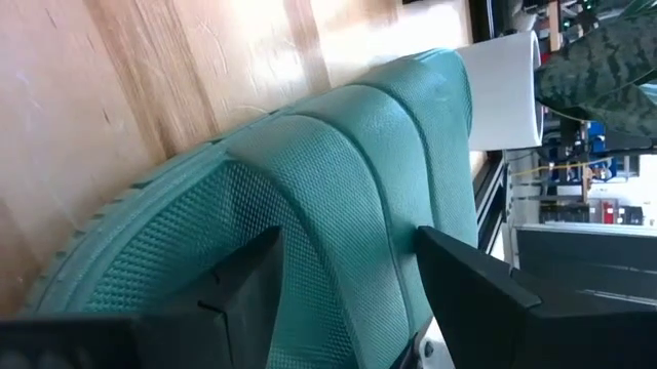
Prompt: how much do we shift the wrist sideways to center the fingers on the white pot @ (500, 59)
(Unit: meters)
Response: Just about 0.126 m to the right.

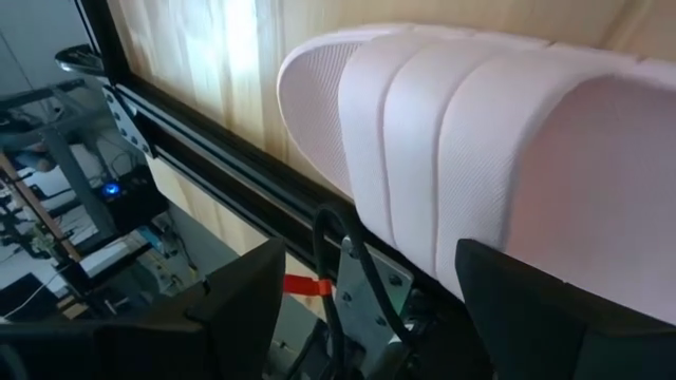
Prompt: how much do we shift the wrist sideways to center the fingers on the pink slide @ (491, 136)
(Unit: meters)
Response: Just about 0.029 m to the right.

